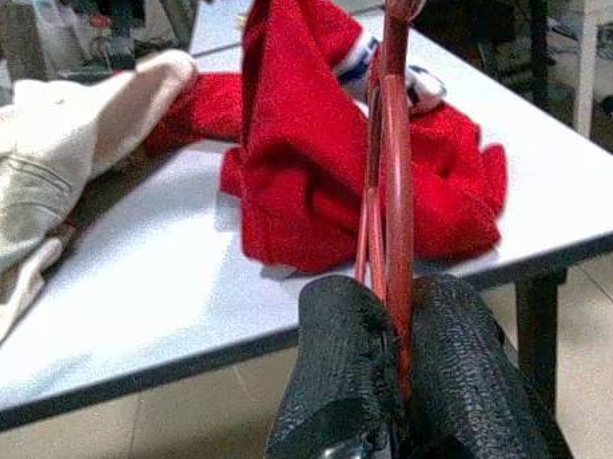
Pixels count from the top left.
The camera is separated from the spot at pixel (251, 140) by 28.0 centimeters.
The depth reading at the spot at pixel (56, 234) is 42.6 centimeters.
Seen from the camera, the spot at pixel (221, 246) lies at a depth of 37.6 centimeters.
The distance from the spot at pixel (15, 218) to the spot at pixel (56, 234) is 3.5 centimeters.
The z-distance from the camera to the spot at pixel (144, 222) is 43.7 centimeters.
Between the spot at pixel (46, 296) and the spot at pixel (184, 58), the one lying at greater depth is the spot at pixel (184, 58).
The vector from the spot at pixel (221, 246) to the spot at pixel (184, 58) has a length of 26.4 centimeters.
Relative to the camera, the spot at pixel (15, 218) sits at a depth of 39.6 centimeters.
